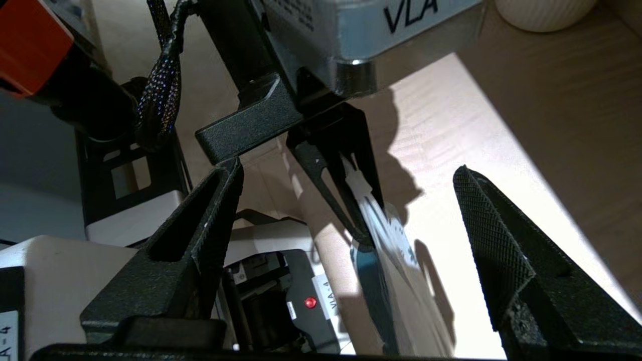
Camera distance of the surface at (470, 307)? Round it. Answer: around 25 cm
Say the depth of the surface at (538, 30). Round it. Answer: around 33 cm
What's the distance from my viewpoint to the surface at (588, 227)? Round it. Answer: around 26 cm
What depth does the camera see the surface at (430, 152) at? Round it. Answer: around 31 cm
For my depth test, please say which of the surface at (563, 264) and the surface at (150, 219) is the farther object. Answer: the surface at (150, 219)
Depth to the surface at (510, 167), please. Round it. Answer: around 29 cm
